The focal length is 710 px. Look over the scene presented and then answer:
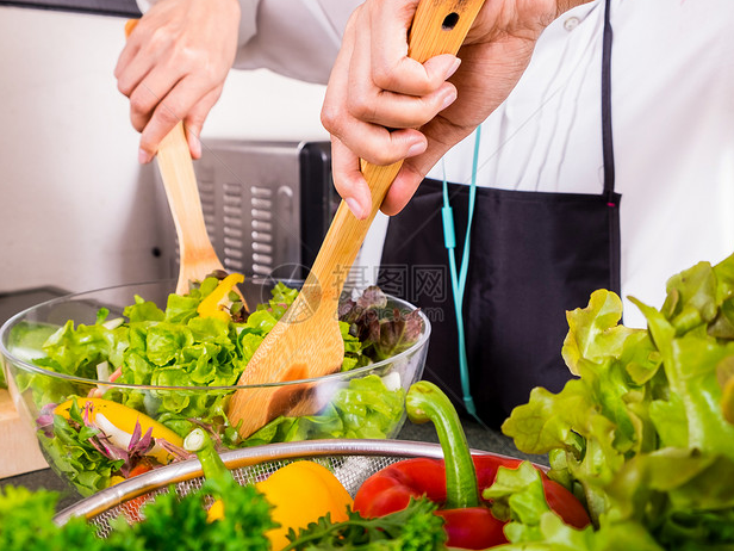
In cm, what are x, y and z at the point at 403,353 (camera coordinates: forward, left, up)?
(64, -3, -7)

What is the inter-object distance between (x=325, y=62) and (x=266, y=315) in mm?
792

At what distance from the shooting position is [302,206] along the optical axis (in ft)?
4.26

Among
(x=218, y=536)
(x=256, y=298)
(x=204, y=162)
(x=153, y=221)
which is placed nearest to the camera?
(x=218, y=536)

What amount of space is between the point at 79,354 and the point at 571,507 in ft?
1.75

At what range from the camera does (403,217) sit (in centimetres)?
111

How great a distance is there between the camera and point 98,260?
1.80m

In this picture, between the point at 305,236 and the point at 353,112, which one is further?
the point at 305,236

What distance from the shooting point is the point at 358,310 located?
78 cm

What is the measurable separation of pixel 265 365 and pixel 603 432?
38cm

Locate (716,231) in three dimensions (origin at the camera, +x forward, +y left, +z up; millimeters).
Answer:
(920, -445, 55)

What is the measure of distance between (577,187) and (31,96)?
50.2 inches

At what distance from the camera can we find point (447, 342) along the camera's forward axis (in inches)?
43.1

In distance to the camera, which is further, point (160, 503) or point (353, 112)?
point (353, 112)

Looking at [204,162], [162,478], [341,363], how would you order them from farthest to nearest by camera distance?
1. [204,162]
2. [341,363]
3. [162,478]

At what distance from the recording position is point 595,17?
0.97 meters

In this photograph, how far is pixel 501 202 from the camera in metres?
0.98

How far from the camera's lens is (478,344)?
3.37 ft

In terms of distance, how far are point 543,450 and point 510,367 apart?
1.93 feet

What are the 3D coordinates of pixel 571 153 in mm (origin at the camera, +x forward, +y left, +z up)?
(988, -280, 167)

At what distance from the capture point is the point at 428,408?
1.30ft

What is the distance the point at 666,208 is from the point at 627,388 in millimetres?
673

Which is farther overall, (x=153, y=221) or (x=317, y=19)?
(x=153, y=221)
